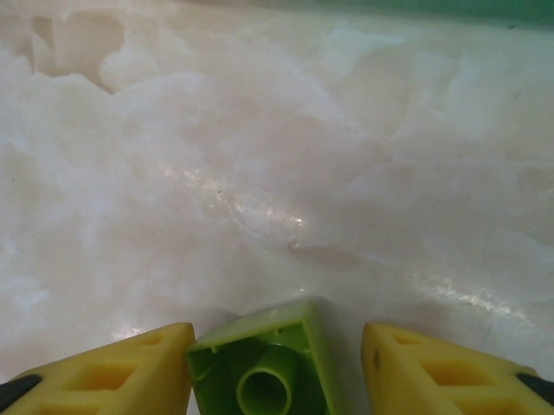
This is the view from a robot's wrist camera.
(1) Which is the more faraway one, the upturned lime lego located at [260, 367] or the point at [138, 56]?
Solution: the point at [138, 56]
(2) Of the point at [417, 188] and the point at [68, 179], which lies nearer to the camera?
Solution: the point at [417, 188]
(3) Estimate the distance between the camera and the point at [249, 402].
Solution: 8.6 cm
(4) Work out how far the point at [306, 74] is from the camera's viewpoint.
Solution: 10.3 cm
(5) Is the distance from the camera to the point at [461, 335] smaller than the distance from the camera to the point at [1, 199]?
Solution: yep
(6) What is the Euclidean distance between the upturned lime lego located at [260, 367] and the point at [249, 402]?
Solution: 1.4 cm
